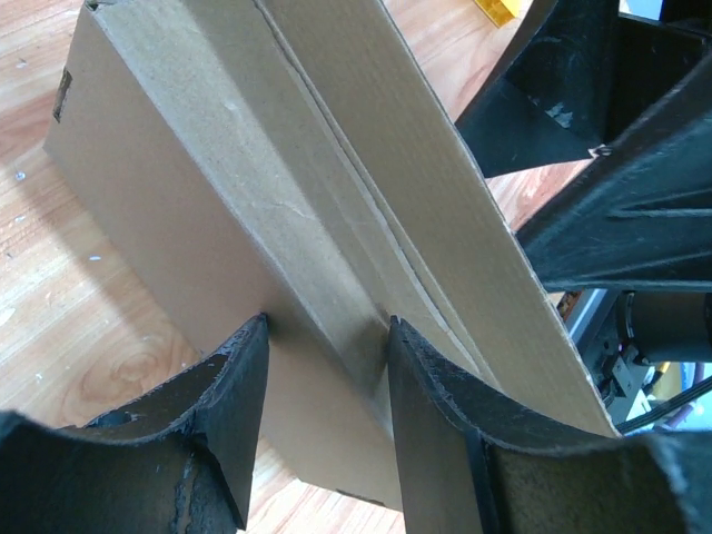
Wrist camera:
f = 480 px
the box @ <256, 149> lateral position vs fingertips	left 0.7 inches
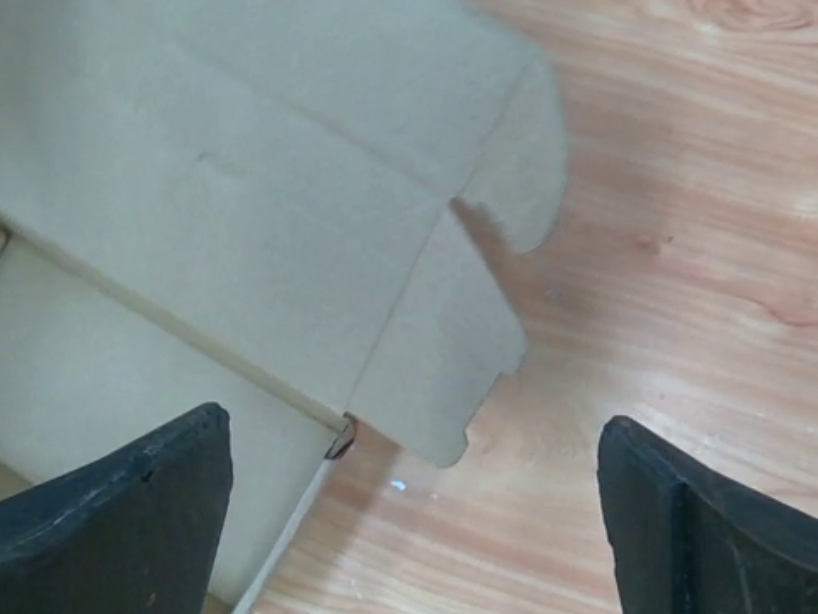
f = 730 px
the paper box @ <211, 108> lateral position vs fingertips	left 2.6 inches
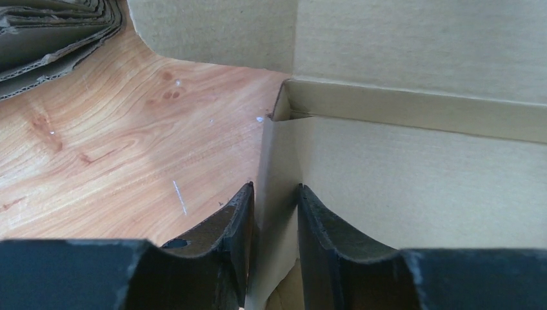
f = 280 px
the box @ <405, 125> lateral position vs fingertips	right 2.7 inches
